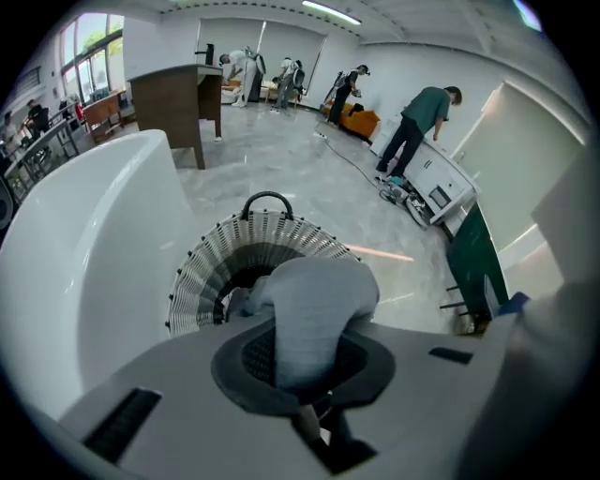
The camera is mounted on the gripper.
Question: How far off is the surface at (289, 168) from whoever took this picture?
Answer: 124.1 cm.

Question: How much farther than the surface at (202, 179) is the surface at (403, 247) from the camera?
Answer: 19.6 cm.

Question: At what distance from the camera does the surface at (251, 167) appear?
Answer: 111.1 cm.

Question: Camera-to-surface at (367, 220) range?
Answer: 113.1 cm.

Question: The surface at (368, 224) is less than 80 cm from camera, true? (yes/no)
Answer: No.

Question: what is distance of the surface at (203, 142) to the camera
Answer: 119.7 cm.

